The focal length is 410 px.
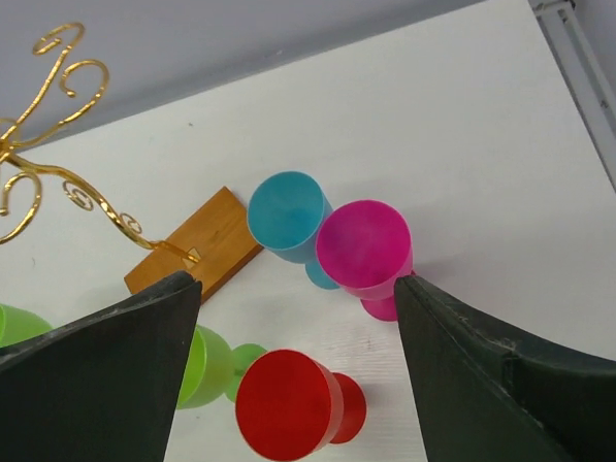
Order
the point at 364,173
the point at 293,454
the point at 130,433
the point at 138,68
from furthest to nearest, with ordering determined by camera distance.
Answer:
the point at 138,68
the point at 364,173
the point at 293,454
the point at 130,433

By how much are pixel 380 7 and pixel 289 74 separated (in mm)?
182

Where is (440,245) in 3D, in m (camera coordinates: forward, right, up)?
(0.495, 0.161, -0.018)

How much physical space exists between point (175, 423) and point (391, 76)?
1.892 feet

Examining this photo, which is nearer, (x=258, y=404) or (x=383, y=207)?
(x=258, y=404)

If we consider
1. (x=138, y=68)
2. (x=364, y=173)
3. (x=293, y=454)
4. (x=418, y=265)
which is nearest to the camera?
(x=293, y=454)

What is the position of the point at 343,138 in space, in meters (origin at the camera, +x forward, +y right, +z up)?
(0.601, 0.052, 0.137)

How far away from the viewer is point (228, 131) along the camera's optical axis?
68.3 cm

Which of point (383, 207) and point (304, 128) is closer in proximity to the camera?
point (383, 207)

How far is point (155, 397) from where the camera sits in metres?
0.103

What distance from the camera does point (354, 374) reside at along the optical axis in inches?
18.58

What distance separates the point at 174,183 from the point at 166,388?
0.610m

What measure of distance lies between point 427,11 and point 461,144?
27.2cm

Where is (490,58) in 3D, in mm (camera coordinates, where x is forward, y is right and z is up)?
(572, 260, 246)

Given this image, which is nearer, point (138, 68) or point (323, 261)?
point (323, 261)

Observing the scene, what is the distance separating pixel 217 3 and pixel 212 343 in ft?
1.744

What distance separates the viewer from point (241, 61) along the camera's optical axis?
0.742 meters

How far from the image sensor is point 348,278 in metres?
0.385

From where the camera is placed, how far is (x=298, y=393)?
324mm

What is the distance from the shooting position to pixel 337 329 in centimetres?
49.8

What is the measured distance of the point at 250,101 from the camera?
2.277 feet

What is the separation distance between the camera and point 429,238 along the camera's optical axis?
50.2 cm

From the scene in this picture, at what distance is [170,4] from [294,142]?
0.295 metres
